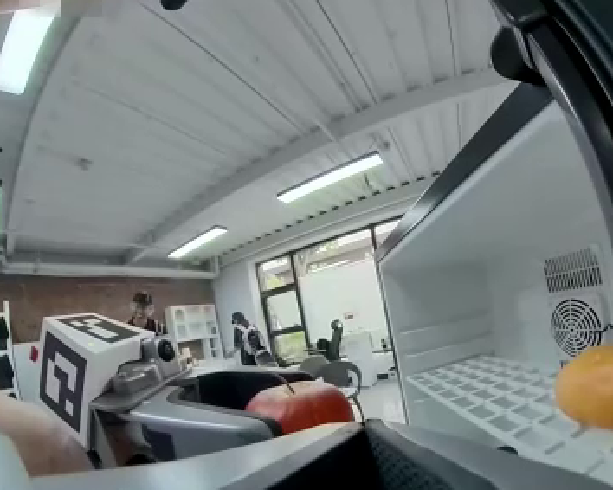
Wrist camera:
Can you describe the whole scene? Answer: Grey and black equipment fills the foreground, with a red apple near the middle and an orange fruit at the right edge by an open white compartment with a grid-like shelf and a round vent. Behind it is a room with people, chairs, white shelving and a large window. Long lights hang from a pale ceiling.
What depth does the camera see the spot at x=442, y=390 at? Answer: 26.4cm
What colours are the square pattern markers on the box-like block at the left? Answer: Black and white
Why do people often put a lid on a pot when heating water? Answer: A lid traps heat, so the water boils faster.
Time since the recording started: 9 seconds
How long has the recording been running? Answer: 9 seconds
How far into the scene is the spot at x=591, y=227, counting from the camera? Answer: 19.1cm
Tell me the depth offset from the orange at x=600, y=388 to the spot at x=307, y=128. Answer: 237.4cm
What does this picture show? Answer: A wide-angle close-up of gripper equipment, a red apple and an orange fruit beside an open white compartment in a bright workspace.
